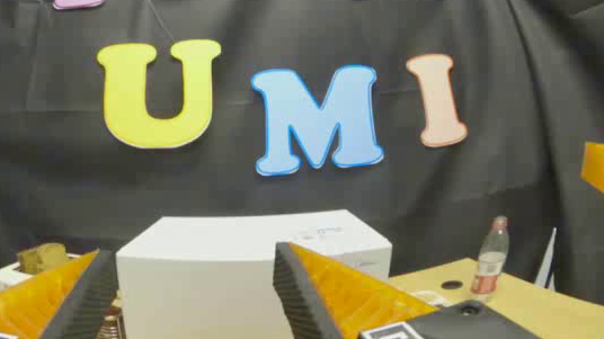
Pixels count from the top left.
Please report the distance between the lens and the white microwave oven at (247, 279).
54.2 cm.
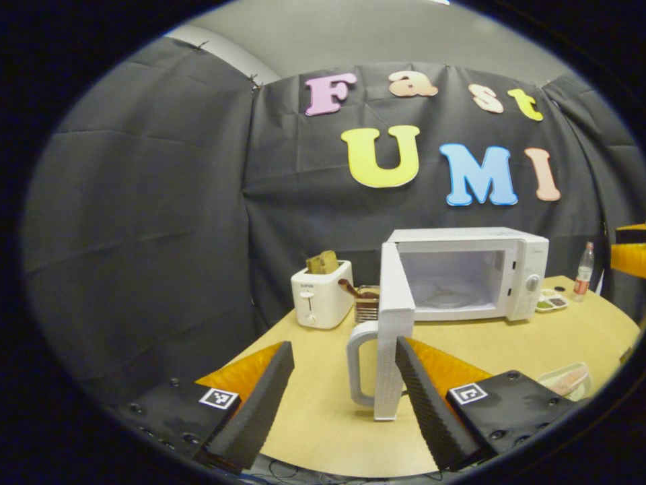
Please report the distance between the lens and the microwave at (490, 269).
50.2 cm.
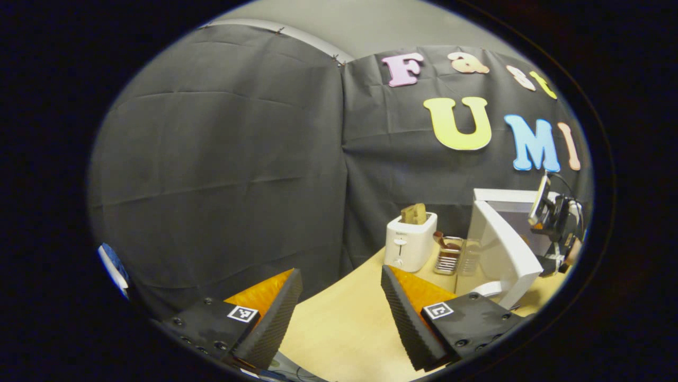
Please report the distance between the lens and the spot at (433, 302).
7.1 cm.
